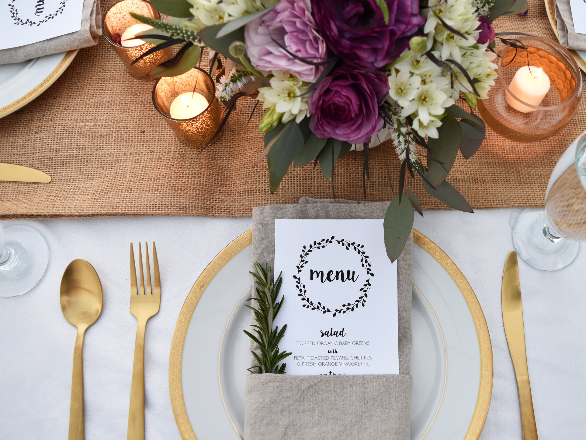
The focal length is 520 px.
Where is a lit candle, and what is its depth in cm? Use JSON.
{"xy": [527, 88], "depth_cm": 48.8}
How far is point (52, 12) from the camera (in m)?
0.510
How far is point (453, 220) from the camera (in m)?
0.493
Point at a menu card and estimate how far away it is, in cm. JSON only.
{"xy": [337, 297], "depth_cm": 43.8}
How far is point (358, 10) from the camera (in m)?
0.310
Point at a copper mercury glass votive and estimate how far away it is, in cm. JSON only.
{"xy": [552, 100], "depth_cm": 51.6}
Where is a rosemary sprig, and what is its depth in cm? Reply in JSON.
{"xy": [266, 322], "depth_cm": 41.7}
